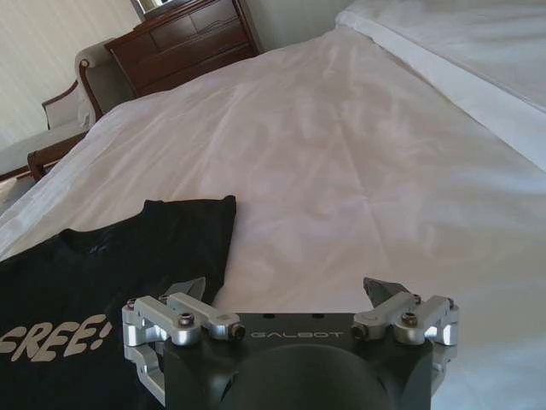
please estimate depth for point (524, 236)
approximately 28.1 centimeters
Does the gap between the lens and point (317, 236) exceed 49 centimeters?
no
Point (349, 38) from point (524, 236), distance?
approximately 87.8 centimeters
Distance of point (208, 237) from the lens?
approximately 43.9 centimeters
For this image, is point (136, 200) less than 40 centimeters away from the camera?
no
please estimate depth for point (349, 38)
approximately 98.3 centimeters
